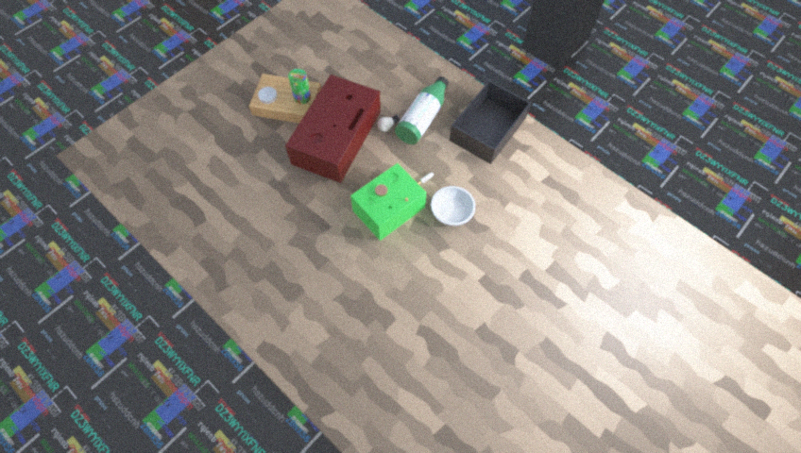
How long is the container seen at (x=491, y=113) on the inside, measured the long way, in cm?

about 15 cm

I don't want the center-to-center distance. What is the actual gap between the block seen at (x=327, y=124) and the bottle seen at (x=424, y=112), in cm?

about 6 cm

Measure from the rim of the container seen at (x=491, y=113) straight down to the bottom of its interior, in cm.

about 5 cm

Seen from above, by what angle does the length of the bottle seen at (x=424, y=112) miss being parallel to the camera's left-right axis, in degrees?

about 61°

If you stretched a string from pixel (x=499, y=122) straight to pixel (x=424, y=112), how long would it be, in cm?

about 18 cm

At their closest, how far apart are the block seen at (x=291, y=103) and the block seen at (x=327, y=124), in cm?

about 1 cm

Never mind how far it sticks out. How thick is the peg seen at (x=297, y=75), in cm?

about 4 cm

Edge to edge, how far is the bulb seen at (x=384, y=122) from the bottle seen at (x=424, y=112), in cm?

about 1 cm

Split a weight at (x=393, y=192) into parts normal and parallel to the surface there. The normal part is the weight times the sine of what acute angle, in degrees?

about 90°

